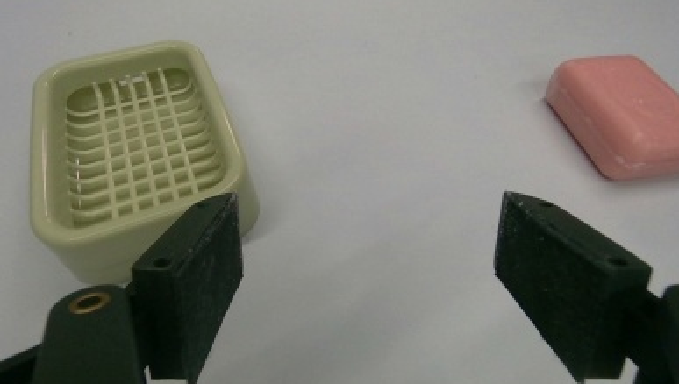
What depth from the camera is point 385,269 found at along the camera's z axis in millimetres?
170

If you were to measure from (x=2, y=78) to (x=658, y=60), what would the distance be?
0.447 metres

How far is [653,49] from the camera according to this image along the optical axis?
286 millimetres

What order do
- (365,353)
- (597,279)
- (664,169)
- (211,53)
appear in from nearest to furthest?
1. (597,279)
2. (365,353)
3. (664,169)
4. (211,53)

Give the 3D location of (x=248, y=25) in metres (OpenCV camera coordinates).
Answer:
(-0.068, -0.125, 0.283)

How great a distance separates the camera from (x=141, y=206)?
16.7 centimetres

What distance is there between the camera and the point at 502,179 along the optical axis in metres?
0.205

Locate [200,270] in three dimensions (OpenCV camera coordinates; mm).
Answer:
(-27, 15, 74)

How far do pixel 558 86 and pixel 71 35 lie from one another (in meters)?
0.329

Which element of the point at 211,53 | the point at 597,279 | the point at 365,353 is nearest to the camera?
the point at 597,279

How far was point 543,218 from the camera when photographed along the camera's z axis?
0.276 ft

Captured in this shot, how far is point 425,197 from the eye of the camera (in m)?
0.195

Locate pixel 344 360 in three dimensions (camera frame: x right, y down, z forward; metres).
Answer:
(0.002, 0.065, 0.146)

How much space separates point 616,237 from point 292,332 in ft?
0.527

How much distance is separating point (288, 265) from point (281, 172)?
5.4 cm

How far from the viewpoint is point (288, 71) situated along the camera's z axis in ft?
0.831

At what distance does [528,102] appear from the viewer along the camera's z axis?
0.244 m

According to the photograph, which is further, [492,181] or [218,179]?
[492,181]

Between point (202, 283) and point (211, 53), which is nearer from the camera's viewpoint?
point (202, 283)

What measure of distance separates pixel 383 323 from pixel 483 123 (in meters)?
0.139

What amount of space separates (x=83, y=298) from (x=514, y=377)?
147 mm

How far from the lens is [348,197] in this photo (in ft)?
0.634

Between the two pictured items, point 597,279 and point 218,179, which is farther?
point 218,179
